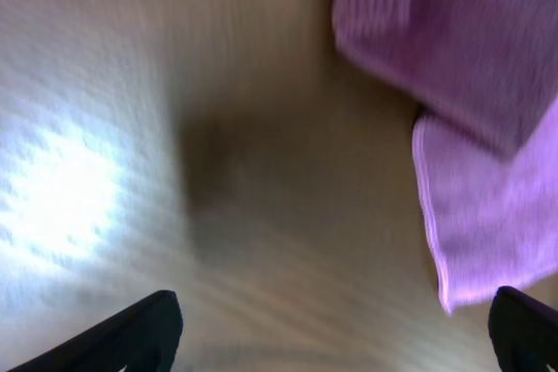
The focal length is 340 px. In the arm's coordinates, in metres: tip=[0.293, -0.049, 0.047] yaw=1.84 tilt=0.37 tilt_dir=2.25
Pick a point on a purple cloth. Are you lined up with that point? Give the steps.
Purple cloth: at (536, 211)
Going straight down, the gripper lands at: (282, 223)
Error right in the image ≈ 0.148 m
Error up in the image ≈ -0.011 m, after correcting for the viewing angle (in raw pixels, the point is above the landing spot)
Image right, in the arm's axes = (cos(yaw), sin(yaw)) = (cos(1.84), sin(1.84)) = (-0.266, 0.964)
Image up, in the arm's axes = (-sin(yaw), cos(yaw)) = (-0.964, -0.266)
Move = error right × image right + error up × image up = 0.148 × (-0.266, 0.964) + (-0.011) × (-0.964, -0.266) = (-0.029, 0.146) m
Target = tip + move = (0.293, -0.049) + (-0.029, 0.146) = (0.264, 0.097) m
Distance to move = √((-0.029)² + 0.146²) = 0.149 m
Lined up (within 0.02 m)? 0.149 ≥ 0.02, so no
